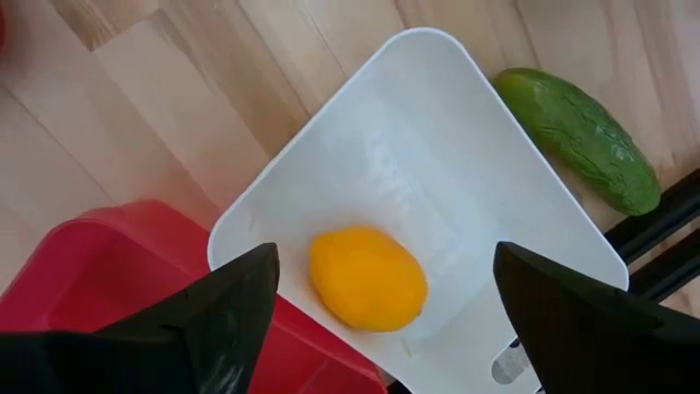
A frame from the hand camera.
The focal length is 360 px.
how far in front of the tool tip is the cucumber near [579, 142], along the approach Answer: The fingertips would draw even with the cucumber near [579, 142] after a forward move of 0.124 meters.
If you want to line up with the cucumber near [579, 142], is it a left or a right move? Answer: The cucumber near [579, 142] lies to the gripper's right.
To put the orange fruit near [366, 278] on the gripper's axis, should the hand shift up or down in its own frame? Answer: To aim directly at the orange fruit near [366, 278], the end effector must shift, in its own frame, down.
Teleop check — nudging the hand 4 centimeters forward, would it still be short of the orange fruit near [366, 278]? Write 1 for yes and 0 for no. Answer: 1
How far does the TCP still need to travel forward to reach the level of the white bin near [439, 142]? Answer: Ignoring sideways offset, the white bin near [439, 142] is ahead of the fingertips along the gripper's axis by 0.137 meters.
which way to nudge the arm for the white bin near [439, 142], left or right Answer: To reach the white bin near [439, 142], the hand has to go right.
